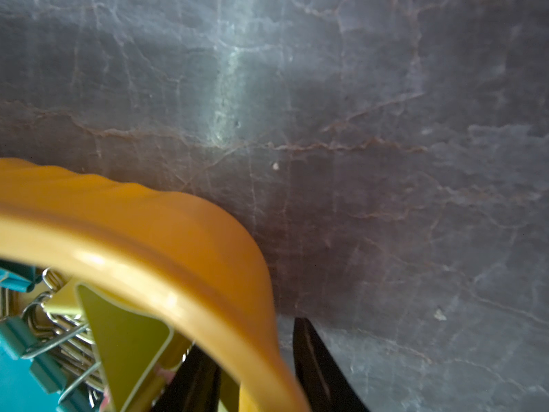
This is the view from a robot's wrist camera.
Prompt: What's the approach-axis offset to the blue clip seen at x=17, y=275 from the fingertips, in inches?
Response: The blue clip seen at x=17, y=275 is 0.5 inches ahead.

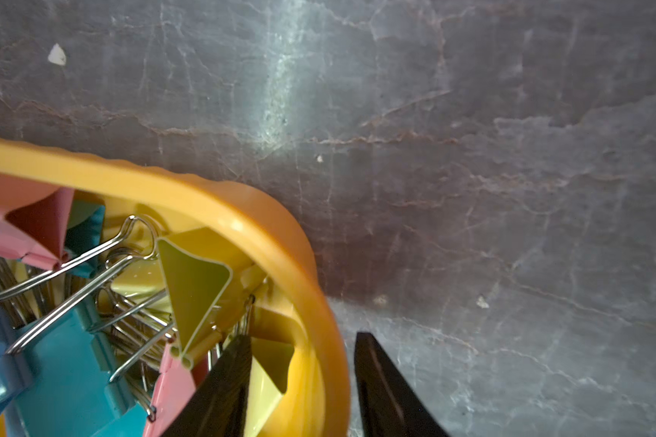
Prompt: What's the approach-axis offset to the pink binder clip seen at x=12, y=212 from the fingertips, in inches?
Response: The pink binder clip seen at x=12, y=212 is 0.6 inches ahead.

